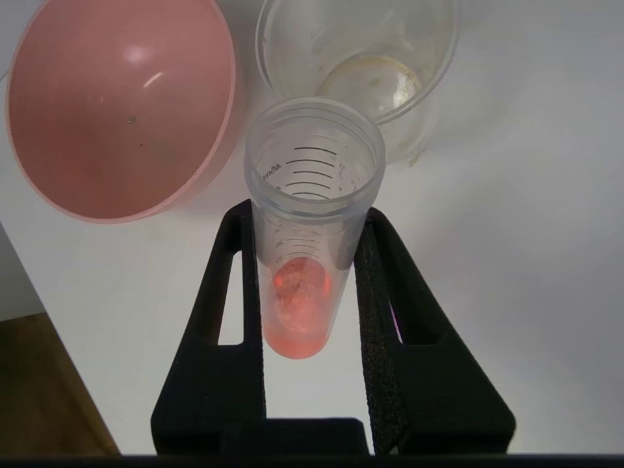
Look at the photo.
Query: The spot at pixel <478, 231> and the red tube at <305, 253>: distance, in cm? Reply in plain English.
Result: The red tube at <305, 253> lies at a distance from the spot at pixel <478, 231> of about 18.2 cm.
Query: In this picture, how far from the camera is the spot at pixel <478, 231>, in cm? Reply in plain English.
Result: The estimated depth of the spot at pixel <478, 231> from the camera is 26.0 cm.
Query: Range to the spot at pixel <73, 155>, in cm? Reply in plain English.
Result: The camera sees the spot at pixel <73, 155> at a depth of 26.3 cm.
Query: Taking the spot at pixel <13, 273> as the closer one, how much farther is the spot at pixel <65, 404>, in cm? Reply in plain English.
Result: Relative to the spot at pixel <13, 273>, the spot at pixel <65, 404> is further back by 59.5 cm.
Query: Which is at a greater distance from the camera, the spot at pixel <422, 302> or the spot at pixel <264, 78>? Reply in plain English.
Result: Between the spot at pixel <422, 302> and the spot at pixel <264, 78>, the greater distance from the camera belongs to the spot at pixel <264, 78>.
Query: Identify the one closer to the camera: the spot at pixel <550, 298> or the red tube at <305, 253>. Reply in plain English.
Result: Of the spot at pixel <550, 298> and the red tube at <305, 253>, the shallower in depth is the red tube at <305, 253>.
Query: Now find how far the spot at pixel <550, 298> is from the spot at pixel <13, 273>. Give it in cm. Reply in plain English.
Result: A string stretched from the spot at pixel <13, 273> to the spot at pixel <550, 298> would measure 70.6 cm.
